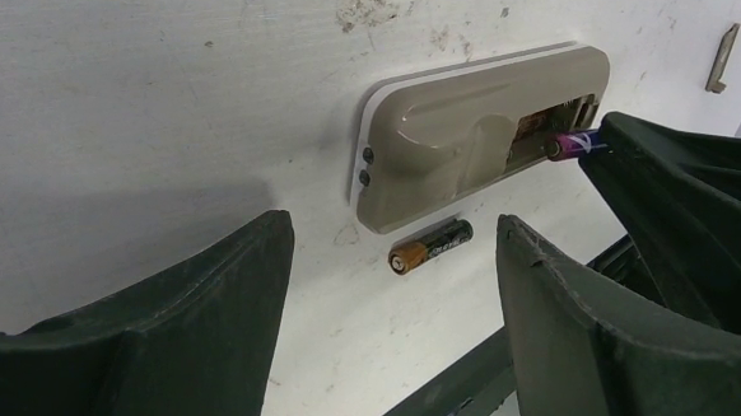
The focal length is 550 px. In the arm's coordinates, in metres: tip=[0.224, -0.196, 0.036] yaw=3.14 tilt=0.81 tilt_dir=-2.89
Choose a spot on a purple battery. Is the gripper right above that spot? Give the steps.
Purple battery: at (571, 144)
Where the gripper would land: (323, 170)
Error right in the image ≈ 0.088 m
Error up in the image ≈ -0.021 m, after correcting for the viewing angle (in raw pixels, the point is above the landing spot)
Image right, in the arm's axes = (cos(yaw), sin(yaw)) = (cos(3.14), sin(3.14)) = (-1.000, 0.002)
Image up, in the arm's axes = (-sin(yaw), cos(yaw)) = (-0.002, -1.000)
Move = error right × image right + error up × image up = 0.088 × (-1.000, 0.002) + (-0.021) × (-0.002, -1.000) = (-0.088, 0.021) m
Goal = tip + move = (0.224, -0.196) + (-0.088, 0.021) = (0.136, -0.175) m
Distance to move = √((-0.088)² + 0.021²) = 0.090 m
Lined up (within 0.02 m)? 0.090 ≥ 0.02, so no
